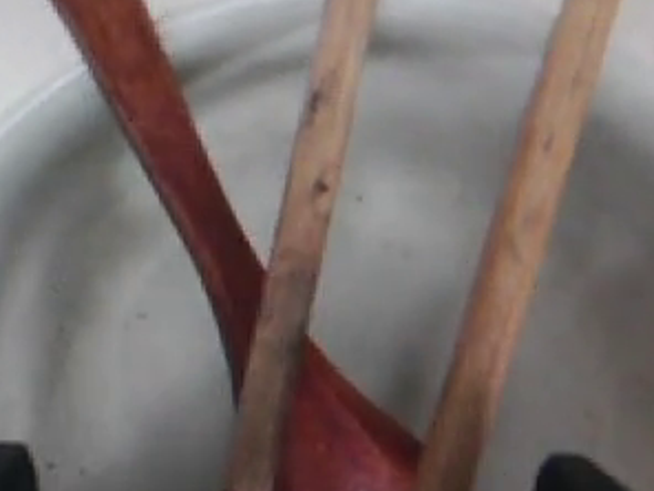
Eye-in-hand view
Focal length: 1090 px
the spot at (586, 335) distance from viewpoint: 178 mm
d(the spot at (89, 169), the reddish-brown spoon at (122, 56)): 30 mm
straight-line distance the spot at (283, 56) to the spot at (586, 335): 71 mm
the reddish-brown spoon at (122, 56) z-depth: 124 mm
the spot at (23, 439) depth estimate: 164 mm
estimated depth of the spot at (354, 244): 182 mm
